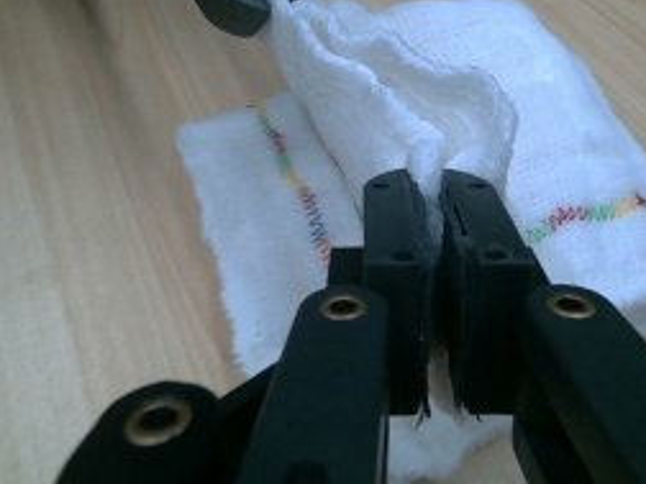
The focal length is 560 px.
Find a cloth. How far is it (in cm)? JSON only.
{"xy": [437, 85], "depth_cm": 10.9}
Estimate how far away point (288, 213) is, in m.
0.17
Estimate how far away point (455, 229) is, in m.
0.08
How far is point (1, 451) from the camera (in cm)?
13.8
